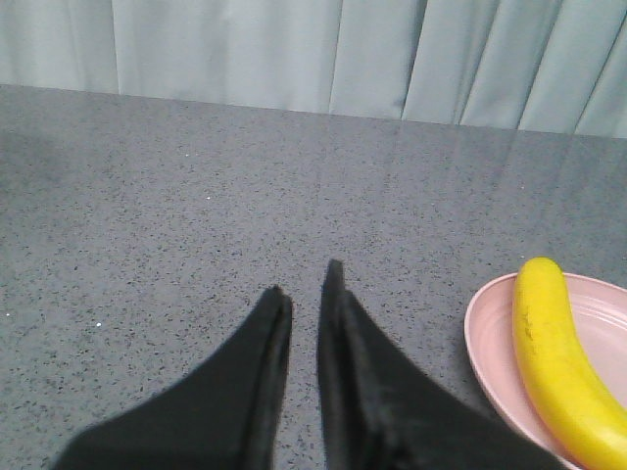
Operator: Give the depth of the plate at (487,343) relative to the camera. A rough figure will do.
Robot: ~35 centimeters.
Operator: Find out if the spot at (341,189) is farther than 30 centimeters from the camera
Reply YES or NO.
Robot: YES.
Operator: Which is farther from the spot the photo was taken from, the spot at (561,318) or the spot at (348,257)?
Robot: The spot at (348,257).
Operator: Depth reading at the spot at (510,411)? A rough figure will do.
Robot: ~32 centimeters.
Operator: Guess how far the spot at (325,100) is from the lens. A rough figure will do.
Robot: ~74 centimeters.
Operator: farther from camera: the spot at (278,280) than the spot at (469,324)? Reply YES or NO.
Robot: YES.
